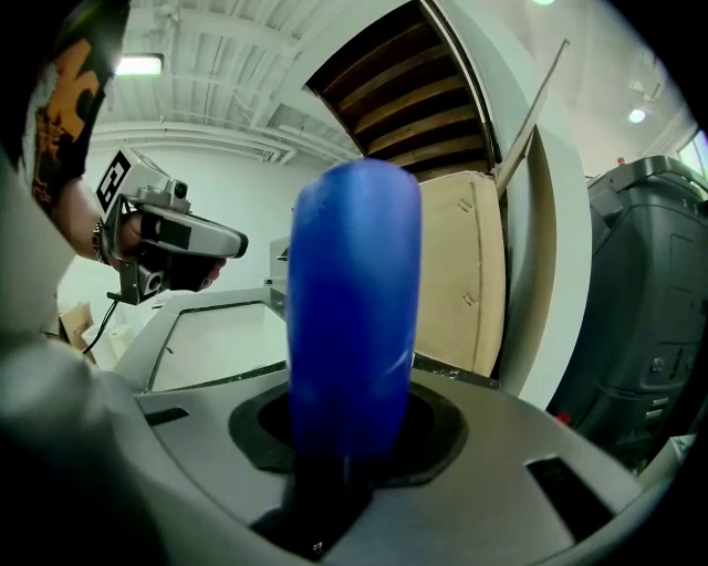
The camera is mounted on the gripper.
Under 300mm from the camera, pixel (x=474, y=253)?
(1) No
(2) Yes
(2) Yes
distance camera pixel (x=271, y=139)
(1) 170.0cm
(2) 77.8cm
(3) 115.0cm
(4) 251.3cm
(1) 170.0cm
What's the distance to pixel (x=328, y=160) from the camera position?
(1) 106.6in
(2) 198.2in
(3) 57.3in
(1) 106.6in
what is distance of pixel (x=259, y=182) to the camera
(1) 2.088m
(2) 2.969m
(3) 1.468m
(1) 2.088m
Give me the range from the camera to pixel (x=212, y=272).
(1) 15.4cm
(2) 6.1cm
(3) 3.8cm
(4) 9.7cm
(1) 15.4cm
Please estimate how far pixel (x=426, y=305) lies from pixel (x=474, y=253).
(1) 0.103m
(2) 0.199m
(1) 0.103m
